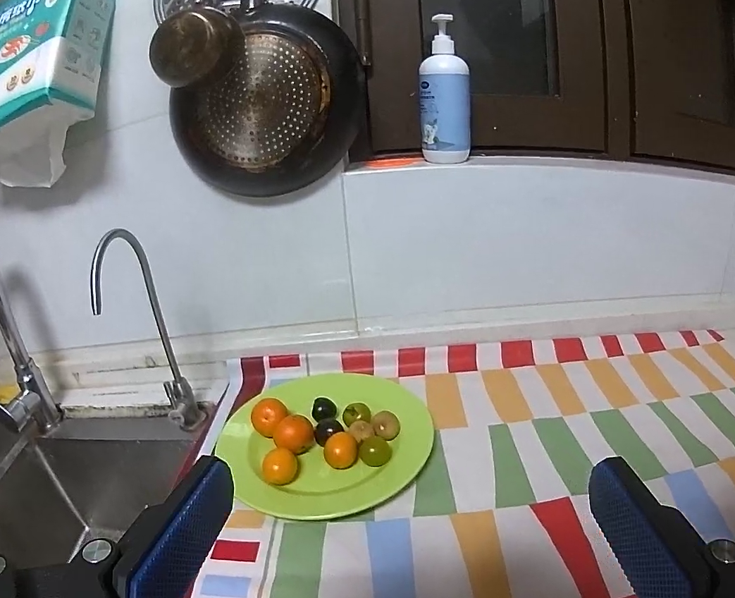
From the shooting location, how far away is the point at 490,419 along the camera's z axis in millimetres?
435

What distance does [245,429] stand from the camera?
0.44 m

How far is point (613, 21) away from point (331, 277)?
0.55 meters

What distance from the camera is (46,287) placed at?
21.18 inches

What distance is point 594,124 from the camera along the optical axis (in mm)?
518

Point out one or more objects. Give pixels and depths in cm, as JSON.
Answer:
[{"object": "striped cloth", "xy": [557, 493], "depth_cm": 32.2}, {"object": "fruits", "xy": [323, 433], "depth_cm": 40.5}, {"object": "green plate", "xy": [402, 472], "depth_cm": 35.6}]

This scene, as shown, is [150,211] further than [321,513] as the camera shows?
Yes

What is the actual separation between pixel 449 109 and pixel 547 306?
11.34 inches

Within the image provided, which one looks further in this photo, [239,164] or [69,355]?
[69,355]

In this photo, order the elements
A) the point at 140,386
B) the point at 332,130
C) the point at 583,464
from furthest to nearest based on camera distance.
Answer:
1. the point at 140,386
2. the point at 332,130
3. the point at 583,464

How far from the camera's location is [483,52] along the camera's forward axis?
1.640 feet

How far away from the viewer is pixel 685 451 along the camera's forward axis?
0.33 meters

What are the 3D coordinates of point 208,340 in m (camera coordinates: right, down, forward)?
(-0.219, 0.054, 0.567)

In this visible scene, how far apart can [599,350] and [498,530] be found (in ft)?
1.10

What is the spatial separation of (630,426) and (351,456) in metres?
0.29

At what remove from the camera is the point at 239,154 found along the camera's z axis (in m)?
0.44

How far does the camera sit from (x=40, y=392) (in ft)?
1.62

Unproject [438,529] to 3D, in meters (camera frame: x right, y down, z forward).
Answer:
(0.054, 0.183, 0.308)
